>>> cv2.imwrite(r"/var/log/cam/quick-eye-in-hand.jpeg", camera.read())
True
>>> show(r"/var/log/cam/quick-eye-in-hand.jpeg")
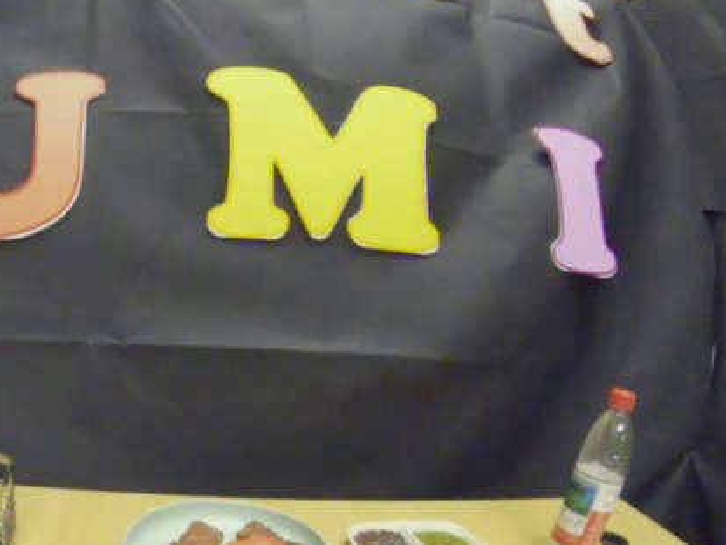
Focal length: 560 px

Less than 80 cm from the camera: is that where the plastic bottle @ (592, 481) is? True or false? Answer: true
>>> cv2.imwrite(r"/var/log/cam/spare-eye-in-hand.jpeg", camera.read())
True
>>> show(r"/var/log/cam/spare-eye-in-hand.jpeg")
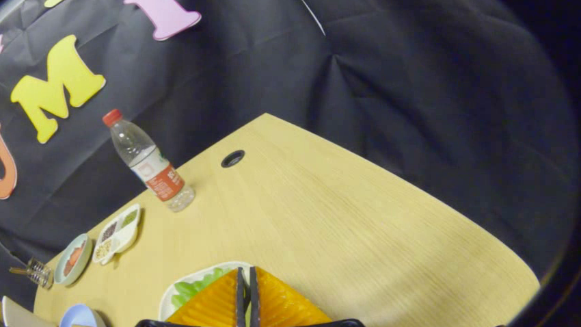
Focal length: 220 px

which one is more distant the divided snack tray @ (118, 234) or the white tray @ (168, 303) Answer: divided snack tray
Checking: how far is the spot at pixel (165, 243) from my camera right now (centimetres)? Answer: 29.4
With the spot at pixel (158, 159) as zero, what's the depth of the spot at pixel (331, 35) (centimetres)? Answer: 37.5
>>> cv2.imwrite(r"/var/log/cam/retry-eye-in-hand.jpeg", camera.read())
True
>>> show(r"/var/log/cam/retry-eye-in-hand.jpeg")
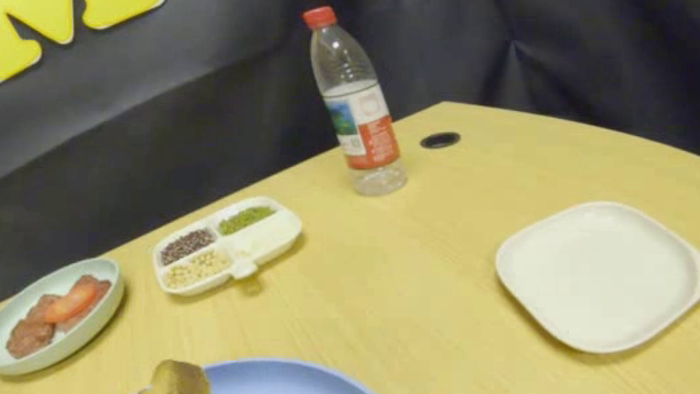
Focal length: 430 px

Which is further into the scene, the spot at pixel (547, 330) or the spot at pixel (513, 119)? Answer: spot at pixel (513, 119)
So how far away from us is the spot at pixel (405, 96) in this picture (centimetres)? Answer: 93.5
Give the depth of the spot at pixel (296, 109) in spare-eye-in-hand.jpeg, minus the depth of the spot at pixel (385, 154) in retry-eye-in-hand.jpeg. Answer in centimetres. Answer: 38.7
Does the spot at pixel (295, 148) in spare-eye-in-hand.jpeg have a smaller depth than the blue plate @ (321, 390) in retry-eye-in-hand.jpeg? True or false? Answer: false
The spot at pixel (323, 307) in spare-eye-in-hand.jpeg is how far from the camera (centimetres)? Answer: 15.1
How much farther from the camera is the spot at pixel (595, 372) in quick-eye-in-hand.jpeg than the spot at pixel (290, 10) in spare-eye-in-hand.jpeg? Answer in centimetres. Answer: 40.0
